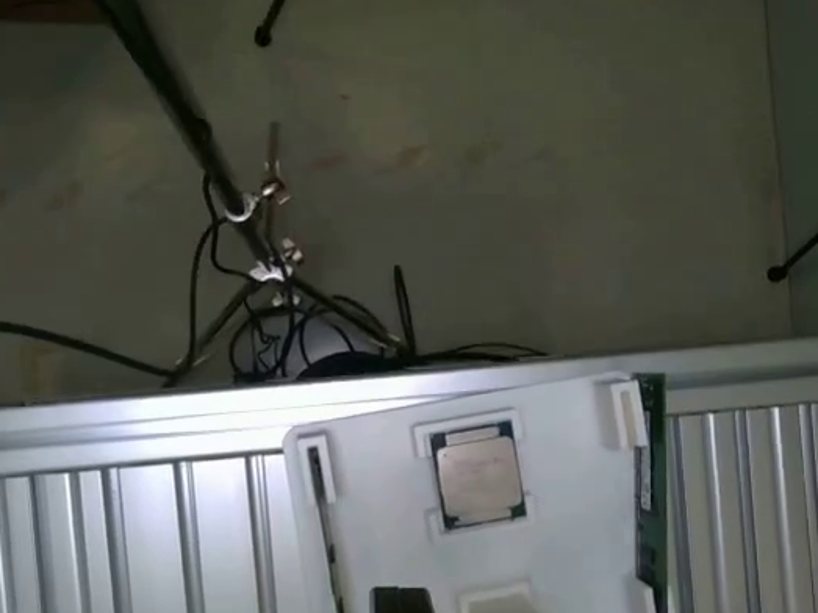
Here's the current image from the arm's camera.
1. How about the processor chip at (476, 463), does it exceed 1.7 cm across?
yes
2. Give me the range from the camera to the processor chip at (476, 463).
323 mm from the camera.
